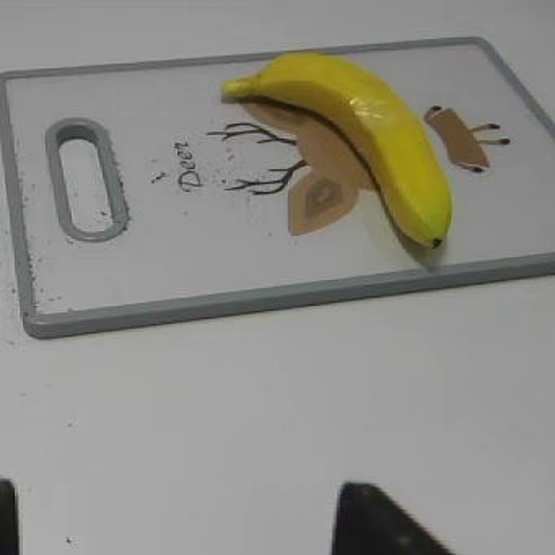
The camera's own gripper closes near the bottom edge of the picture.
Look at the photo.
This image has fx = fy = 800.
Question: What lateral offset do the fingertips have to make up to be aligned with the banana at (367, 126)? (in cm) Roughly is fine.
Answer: 12 right

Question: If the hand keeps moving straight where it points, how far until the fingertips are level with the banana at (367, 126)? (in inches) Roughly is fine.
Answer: 15

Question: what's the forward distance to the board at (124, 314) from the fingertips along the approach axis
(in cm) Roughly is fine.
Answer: 29

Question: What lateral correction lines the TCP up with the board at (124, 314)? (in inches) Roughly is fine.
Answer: 1 left

